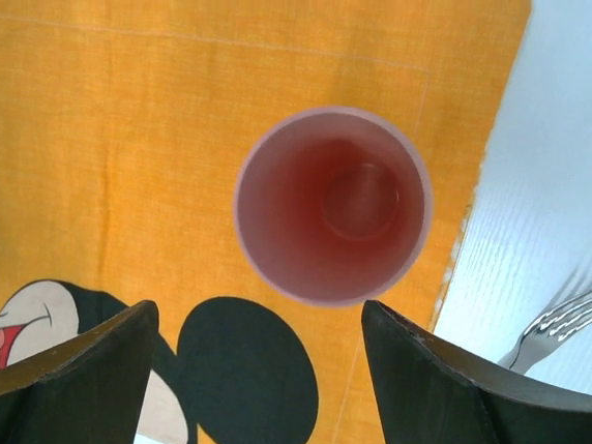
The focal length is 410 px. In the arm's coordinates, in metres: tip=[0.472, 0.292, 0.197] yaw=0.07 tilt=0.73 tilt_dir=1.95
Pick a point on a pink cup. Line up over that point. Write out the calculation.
Pink cup: at (334, 191)
Spot straight below the gripper: (289, 273)
Gap right in the image ≈ 0.010 m
Gap up in the image ≈ 0.035 m
Image right, in the arm's axes = (cos(yaw), sin(yaw)) = (cos(0.07), sin(0.07)) = (0.998, 0.070)
Image up, in the arm's axes = (-sin(yaw), cos(yaw)) = (-0.070, 0.998)
Move = gap right · image right + gap up · image up = 0.010 · (0.998, 0.070) + 0.035 · (-0.070, 0.998) = (0.008, 0.036) m
New position = tip + move = (0.472, 0.292) + (0.008, 0.036) = (0.480, 0.328) m
Distance to move = √(0.008² + 0.036²) = 0.037 m
Lined up already (within 0.02 m)? 0.037 ≥ 0.02, so no
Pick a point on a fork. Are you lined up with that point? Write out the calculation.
Fork: at (562, 320)
Spot straight below the gripper: (289, 273)
Gap right in the image ≈ 0.170 m
Gap up in the image ≈ -0.050 m
Image right, in the arm's axes = (cos(yaw), sin(yaw)) = (cos(0.07), sin(0.07)) = (0.998, 0.070)
Image up, in the arm's axes = (-sin(yaw), cos(yaw)) = (-0.070, 0.998)
Move = gap right · image right + gap up · image up = 0.170 · (0.998, 0.070) + (-0.050) · (-0.070, 0.998) = (0.173, -0.038) m
New position = tip + move = (0.472, 0.292) + (0.173, -0.038) = (0.645, 0.254) m
Distance to move = √(0.173² + (-0.038)²) = 0.177 m
Lined up (within 0.02 m)? 0.177 ≥ 0.02, so no
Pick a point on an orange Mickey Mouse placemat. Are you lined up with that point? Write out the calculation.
Orange Mickey Mouse placemat: at (99, 123)
Spot straight below the gripper: (289, 273)
Gap right in the image ≈ -0.185 m
Gap up in the image ≈ 0.089 m
Image right, in the arm's axes = (cos(yaw), sin(yaw)) = (cos(0.07), sin(0.07)) = (0.998, 0.070)
Image up, in the arm's axes = (-sin(yaw), cos(yaw)) = (-0.070, 0.998)
Move = gap right · image right + gap up · image up = -0.185 · (0.998, 0.070) + 0.089 · (-0.070, 0.998) = (-0.191, 0.076) m
New position = tip + move = (0.472, 0.292) + (-0.191, 0.076) = (0.281, 0.368) m
Distance to move = √((-0.191)² + 0.076²) = 0.206 m
Lined up (within 0.02 m)? 0.206 ≥ 0.02, so no
